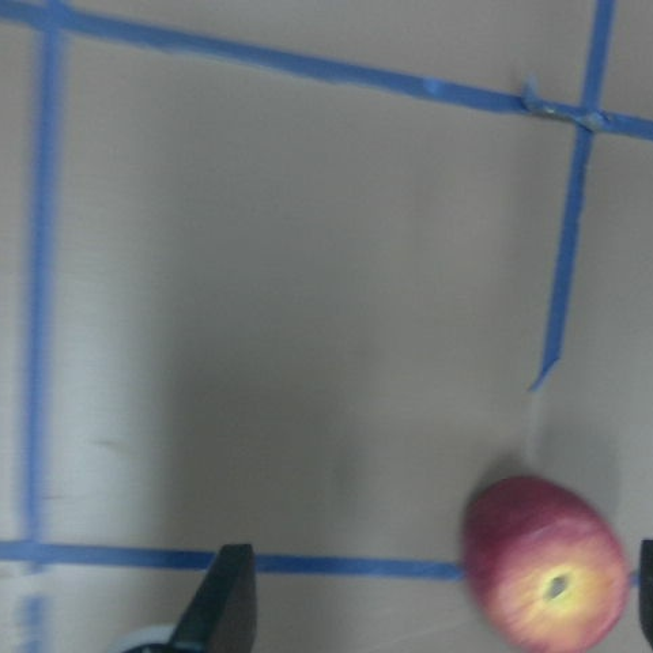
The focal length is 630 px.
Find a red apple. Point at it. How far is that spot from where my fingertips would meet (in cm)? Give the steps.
Where the fingertips would meet: at (443, 555), depth ~ 16.0 cm
Red apple: at (546, 570), depth ~ 26.9 cm
Ahead = object depth - fingertip depth = 26.9 - 16.0 = 10.9 cm
Right of the fingertips ~ 5.2 cm
Down from the fingertips ~ 4.6 cm
Straight-line distance = sqrt(ahead**2 + right**2 + down**2) = sqrt(10.9**2 + 5.2**2 + 4.6**2) = 12.9 cm
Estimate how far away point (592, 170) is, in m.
0.316
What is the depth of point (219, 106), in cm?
28.6
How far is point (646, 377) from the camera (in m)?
0.333
